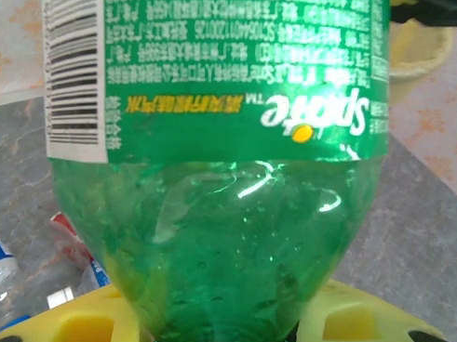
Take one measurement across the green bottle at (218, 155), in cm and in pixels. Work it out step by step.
Actual size ≈ 6.5 cm
Edges: (48, 155), (383, 155)
Size in the image = 383 - 48 = 335 px
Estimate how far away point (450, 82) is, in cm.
63.6
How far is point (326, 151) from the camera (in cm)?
6.0
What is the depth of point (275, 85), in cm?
5.6
